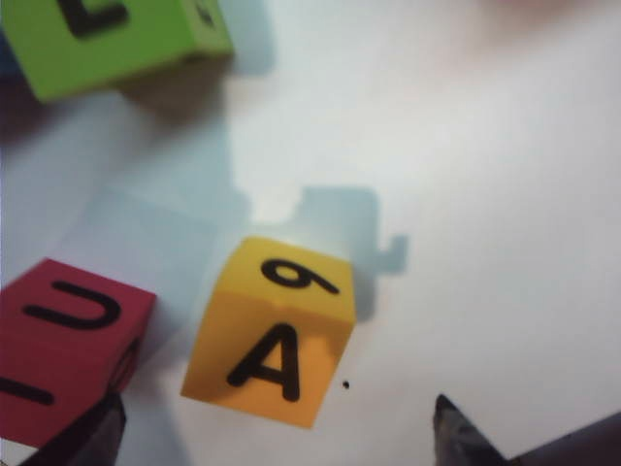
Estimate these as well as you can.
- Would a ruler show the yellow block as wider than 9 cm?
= nope
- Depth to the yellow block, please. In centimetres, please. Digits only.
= 15.2
